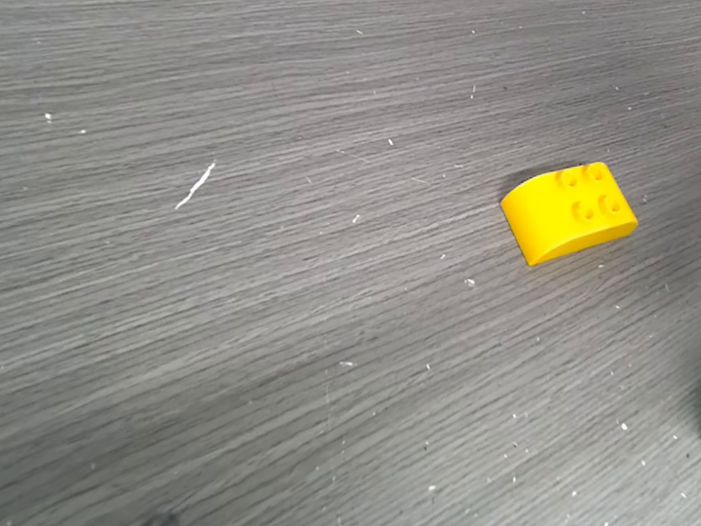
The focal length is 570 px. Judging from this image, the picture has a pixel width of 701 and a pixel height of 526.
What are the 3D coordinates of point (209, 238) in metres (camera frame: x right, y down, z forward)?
(-0.049, -0.009, 0.220)

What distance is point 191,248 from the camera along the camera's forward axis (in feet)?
0.713

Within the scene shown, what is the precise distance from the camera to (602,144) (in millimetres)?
286

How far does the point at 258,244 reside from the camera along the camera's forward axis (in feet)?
0.730

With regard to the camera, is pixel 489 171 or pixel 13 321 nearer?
pixel 13 321

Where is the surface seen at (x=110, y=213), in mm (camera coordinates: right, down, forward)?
(-82, -17, 217)

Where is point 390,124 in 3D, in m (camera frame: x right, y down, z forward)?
(0.021, -0.061, 0.262)

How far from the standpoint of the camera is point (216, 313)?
8.22 inches

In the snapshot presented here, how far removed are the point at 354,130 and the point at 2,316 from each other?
0.466 ft

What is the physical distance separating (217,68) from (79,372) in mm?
129

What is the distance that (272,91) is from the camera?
256 mm

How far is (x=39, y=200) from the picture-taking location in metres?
0.215

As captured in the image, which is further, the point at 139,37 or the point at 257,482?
the point at 139,37

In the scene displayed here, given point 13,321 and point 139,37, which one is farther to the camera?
point 139,37

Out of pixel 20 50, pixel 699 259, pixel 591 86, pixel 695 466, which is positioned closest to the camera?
pixel 695 466

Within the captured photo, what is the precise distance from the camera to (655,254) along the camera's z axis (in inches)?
10.27

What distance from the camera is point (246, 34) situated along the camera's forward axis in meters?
0.267

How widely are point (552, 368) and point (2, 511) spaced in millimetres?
182

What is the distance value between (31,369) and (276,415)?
73mm

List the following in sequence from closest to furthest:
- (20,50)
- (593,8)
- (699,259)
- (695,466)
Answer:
1. (695,466)
2. (20,50)
3. (699,259)
4. (593,8)

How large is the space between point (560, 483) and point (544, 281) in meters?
0.079

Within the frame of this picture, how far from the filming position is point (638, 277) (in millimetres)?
252

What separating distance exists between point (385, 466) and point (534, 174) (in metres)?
0.149
